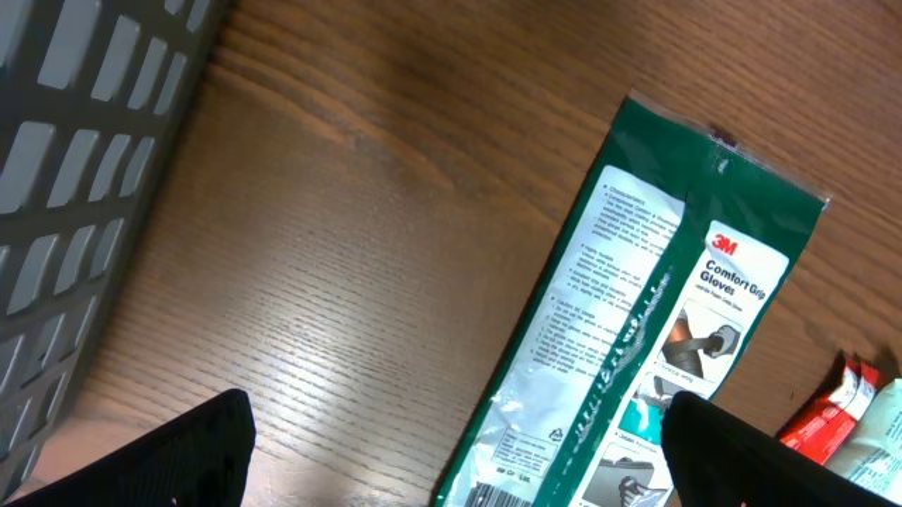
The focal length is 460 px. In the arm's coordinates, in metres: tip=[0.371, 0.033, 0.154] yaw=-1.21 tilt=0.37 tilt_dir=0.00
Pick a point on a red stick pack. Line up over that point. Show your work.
Red stick pack: at (833, 409)
Where the gripper would land: (412, 283)
Error right in the image ≈ 0.261 m
Error up in the image ≈ -0.080 m
Image right, in the arm's axes = (cos(yaw), sin(yaw)) = (cos(-1.21), sin(-1.21)) = (0.353, -0.936)
Image up, in the arm's axes = (-sin(yaw), cos(yaw)) = (0.936, 0.353)
Move = error right · image right + error up · image up = 0.261 · (0.353, -0.936) + (-0.080) · (0.936, 0.353) = (0.017, -0.273) m
New position = tip + move = (0.371, 0.033) + (0.017, -0.273) = (0.388, -0.240) m
Length of the move = √(0.017² + (-0.273)²) = 0.274 m
Already lined up (within 0.02 m)? 0.274 ≥ 0.02, so no
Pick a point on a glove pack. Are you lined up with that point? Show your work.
Glove pack: at (649, 324)
Where the gripper would land: (412, 283)
Error right in the image ≈ 0.132 m
Error up in the image ≈ -0.022 m
Image right, in the arm's axes = (cos(yaw), sin(yaw)) = (cos(-1.21), sin(-1.21)) = (0.353, -0.936)
Image up, in the arm's axes = (-sin(yaw), cos(yaw)) = (0.936, 0.353)
Move = error right · image right + error up · image up = 0.132 · (0.353, -0.936) + (-0.022) · (0.936, 0.353) = (0.026, -0.131) m
New position = tip + move = (0.371, 0.033) + (0.026, -0.131) = (0.397, -0.098) m
Length of the move = √(0.026² + (-0.131)²) = 0.134 m
Lined up (within 0.02 m)? 0.134 ≥ 0.02, so no
